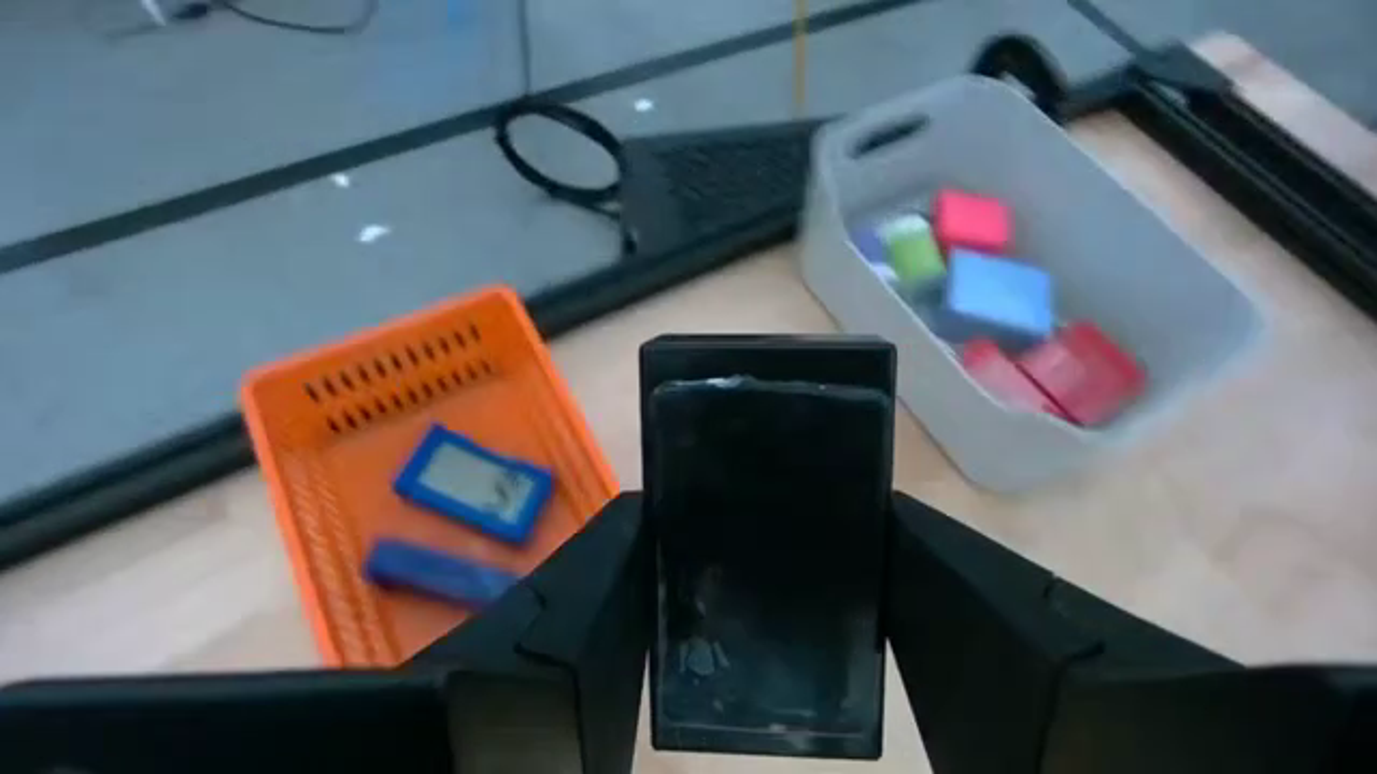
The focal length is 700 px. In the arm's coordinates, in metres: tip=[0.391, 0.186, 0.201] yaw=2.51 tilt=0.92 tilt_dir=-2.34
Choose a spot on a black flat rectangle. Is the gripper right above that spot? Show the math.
Black flat rectangle: at (773, 540)
Where the gripper would land: (758, 516)
Offset right in the image ≈ -0.002 m
Offset up in the image ≈ -0.010 m
Image right, in the arm's axes = (cos(yaw), sin(yaw)) = (cos(2.51), sin(2.51)) = (-0.807, 0.590)
Image up, in the arm's axes = (-sin(yaw), cos(yaw)) = (-0.590, -0.807)
Move = offset right × image right + offset up × image up = -0.002 × (-0.807, 0.590) + (-0.010) × (-0.590, -0.807) = (0.008, 0.007) m
Goal = tip + move = (0.391, 0.186) + (0.008, 0.007) = (0.399, 0.193) m
Distance to move = √(0.008² + 0.007²) = 0.011 m
Lined up (within 0.02 m)? 0.011 < 0.02, so yes
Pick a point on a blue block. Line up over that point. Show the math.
Blue block: at (435, 568)
Where the gripper would land: (758, 516)
Offset right in the image ≈ -0.083 m
Offset up in the image ≈ 0.046 m (measured in the arm's xy plane; from this camera angle, the point appears below the landing spot)
Image right, in the arm's axes = (cos(yaw), sin(yaw)) = (cos(2.51), sin(2.51)) = (-0.807, 0.590)
Image up, in the arm's axes = (-sin(yaw), cos(yaw)) = (-0.590, -0.807)
Move = offset right × image right + offset up × image up = -0.083 × (-0.807, 0.590) + 0.046 × (-0.590, -0.807) = (0.040, -0.086) m
Goal = tip + move = (0.391, 0.186) + (0.040, -0.086) = (0.431, 0.100) m
Distance to move = √(0.040² + (-0.086)²) = 0.095 m
Lined up before the move (within 0.02 m)? 0.095 ≥ 0.02, so no
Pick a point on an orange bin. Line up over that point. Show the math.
Orange bin: at (358, 469)
Where the gripper would land: (758, 516)
Offset right in the image ≈ -0.130 m
Offset up in the image ≈ 0.097 m
Image right, in the arm's axes = (cos(yaw), sin(yaw)) = (cos(2.51), sin(2.51)) = (-0.807, 0.590)
Image up, in the arm's axes = (-sin(yaw), cos(yaw)) = (-0.590, -0.807)
Move = offset right × image right + offset up × image up = -0.130 × (-0.807, 0.590) + 0.097 × (-0.590, -0.807) = (0.048, -0.155) m
Goal = tip + move = (0.391, 0.186) + (0.048, -0.155) = (0.439, 0.031) m
Distance to move = √(0.048² + (-0.155)²) = 0.162 m
Lined up before the move (within 0.02 m)? 0.162 ≥ 0.02, so no
